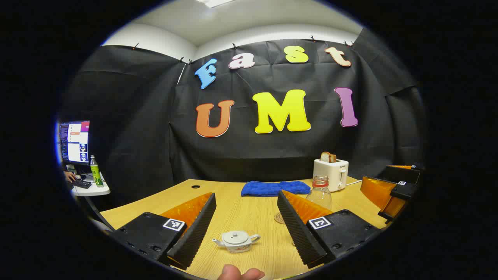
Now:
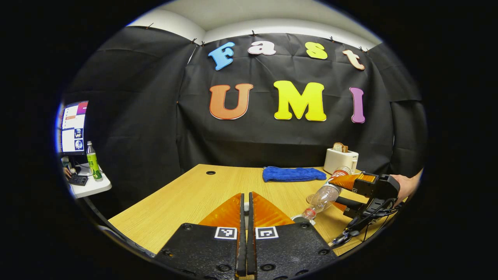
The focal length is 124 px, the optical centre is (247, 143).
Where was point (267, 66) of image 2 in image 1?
[246, 79]
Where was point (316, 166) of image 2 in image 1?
[303, 179]
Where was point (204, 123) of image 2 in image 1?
[192, 142]
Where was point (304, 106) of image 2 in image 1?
[284, 117]
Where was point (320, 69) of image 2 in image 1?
[302, 73]
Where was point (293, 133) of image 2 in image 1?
[275, 146]
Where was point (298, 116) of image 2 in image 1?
[280, 128]
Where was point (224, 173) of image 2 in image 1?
[207, 187]
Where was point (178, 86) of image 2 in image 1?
[169, 107]
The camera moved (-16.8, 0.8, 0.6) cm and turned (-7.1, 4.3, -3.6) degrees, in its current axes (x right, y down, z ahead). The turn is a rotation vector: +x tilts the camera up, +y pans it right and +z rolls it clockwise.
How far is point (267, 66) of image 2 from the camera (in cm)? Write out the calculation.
Match in image 1: (246, 79)
Lens distortion: too large to triangulate
Depth ~ 72.8 cm
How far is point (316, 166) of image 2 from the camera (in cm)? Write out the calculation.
Match in image 1: (303, 179)
Lens distortion: too large to triangulate
Depth ~ 73.5 cm
